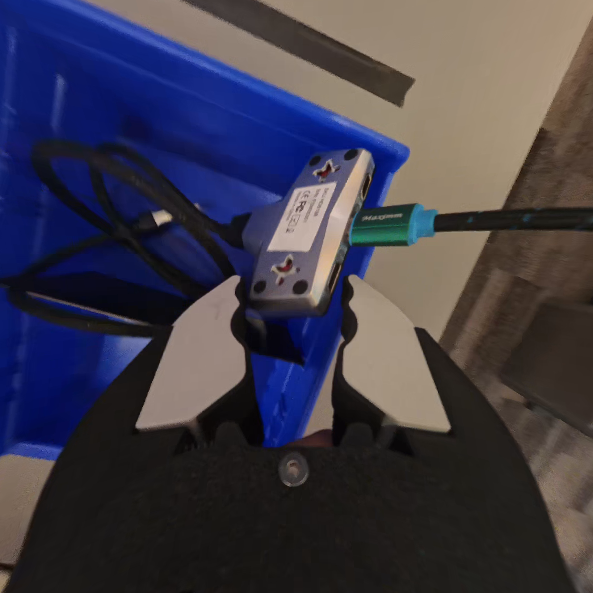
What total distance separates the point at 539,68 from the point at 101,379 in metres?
0.498

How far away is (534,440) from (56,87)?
186.8 cm

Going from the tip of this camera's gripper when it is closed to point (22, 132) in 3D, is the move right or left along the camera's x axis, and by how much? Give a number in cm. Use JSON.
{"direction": "left", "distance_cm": 15.2}

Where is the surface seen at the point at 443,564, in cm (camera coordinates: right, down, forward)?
(2.3, 4.1, 3.8)

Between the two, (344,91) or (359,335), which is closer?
(359,335)

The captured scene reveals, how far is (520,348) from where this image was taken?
1.061 meters

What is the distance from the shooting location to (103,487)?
0.049 m

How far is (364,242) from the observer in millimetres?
113

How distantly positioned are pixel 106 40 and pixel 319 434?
0.828ft

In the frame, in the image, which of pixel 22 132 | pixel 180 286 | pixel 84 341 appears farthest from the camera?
pixel 84 341

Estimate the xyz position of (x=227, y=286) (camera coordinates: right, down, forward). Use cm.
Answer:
(-3.1, -0.4, 11.3)

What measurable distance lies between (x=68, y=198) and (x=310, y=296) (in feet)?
0.599

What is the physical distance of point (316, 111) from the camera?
0.125m

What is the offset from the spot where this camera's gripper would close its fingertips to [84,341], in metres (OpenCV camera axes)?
(-0.197, 0.052, 0.088)

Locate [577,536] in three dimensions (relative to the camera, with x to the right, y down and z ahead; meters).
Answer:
(1.579, 1.348, 1.397)

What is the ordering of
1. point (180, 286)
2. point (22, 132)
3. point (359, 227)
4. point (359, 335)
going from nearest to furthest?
point (359, 335) → point (359, 227) → point (22, 132) → point (180, 286)

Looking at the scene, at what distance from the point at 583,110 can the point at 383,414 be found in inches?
57.67

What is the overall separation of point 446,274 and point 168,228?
273 millimetres

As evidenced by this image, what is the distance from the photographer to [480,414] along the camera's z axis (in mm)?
63

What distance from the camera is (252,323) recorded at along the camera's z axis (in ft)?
0.574

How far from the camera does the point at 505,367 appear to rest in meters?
1.091

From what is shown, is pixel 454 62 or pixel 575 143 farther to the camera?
pixel 575 143

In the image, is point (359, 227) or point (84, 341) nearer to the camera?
point (359, 227)

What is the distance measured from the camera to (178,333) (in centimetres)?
8.7

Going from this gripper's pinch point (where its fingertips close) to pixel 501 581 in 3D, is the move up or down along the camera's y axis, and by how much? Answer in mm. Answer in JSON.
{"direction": "down", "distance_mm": 52}

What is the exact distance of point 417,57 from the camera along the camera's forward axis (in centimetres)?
21.2

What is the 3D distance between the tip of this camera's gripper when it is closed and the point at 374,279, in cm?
13.5
